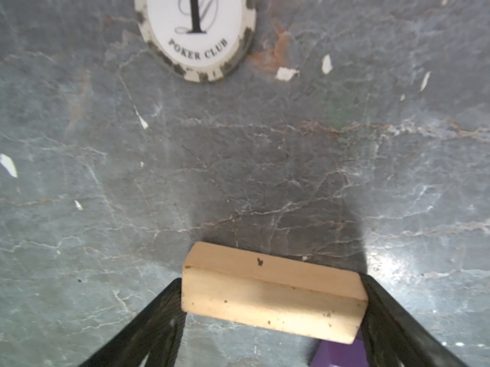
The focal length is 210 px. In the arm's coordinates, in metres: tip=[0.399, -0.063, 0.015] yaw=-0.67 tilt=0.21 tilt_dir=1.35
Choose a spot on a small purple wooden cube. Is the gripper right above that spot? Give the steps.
Small purple wooden cube: at (338, 354)
Where the gripper would land: (270, 293)
Gap right in the image ≈ 0.032 m
Gap up in the image ≈ -0.029 m
Image right, in the arm's axes = (cos(yaw), sin(yaw)) = (cos(-0.67), sin(-0.67)) = (0.784, -0.621)
Image up, in the arm's axes = (-sin(yaw), cos(yaw)) = (0.621, 0.784)
Move = gap right · image right + gap up · image up = 0.032 · (0.784, -0.621) + (-0.029) · (0.621, 0.784) = (0.007, -0.043) m
New position = tip + move = (0.399, -0.063) + (0.007, -0.043) = (0.406, -0.106) m
Distance to move = √(0.007² + (-0.043)²) = 0.044 m
Lined up (within 0.02 m)? 0.044 ≥ 0.02, so no
